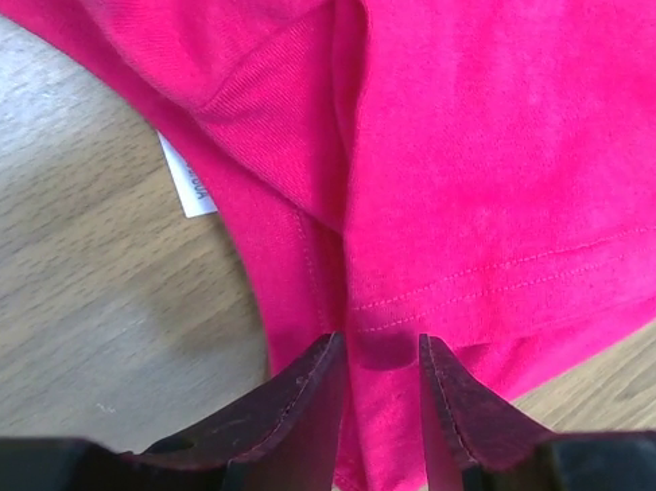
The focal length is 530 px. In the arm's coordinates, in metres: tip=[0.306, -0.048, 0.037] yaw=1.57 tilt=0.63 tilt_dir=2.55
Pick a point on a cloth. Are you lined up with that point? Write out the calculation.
Cloth: pixel (500, 158)
Spot straight below the gripper: (377, 341)
Gap right in the image ≈ 0.041 m
Gap up in the image ≈ 0.049 m
Image right, in the arm's axes = (cos(yaw), sin(yaw)) = (cos(1.57), sin(1.57)) = (0.001, 1.000)
Image up, in the arm's axes = (-sin(yaw), cos(yaw)) = (-1.000, 0.001)
Move = gap right × image right + gap up × image up = 0.041 × (0.001, 1.000) + 0.049 × (-1.000, 0.001) = (-0.049, 0.041) m
New position = tip + move = (0.306, -0.048) + (-0.049, 0.041) = (0.257, -0.007) m
Distance to move = √((-0.049)² + 0.041²) = 0.064 m
Lined up (within 0.02 m)? 0.064 ≥ 0.02, so no
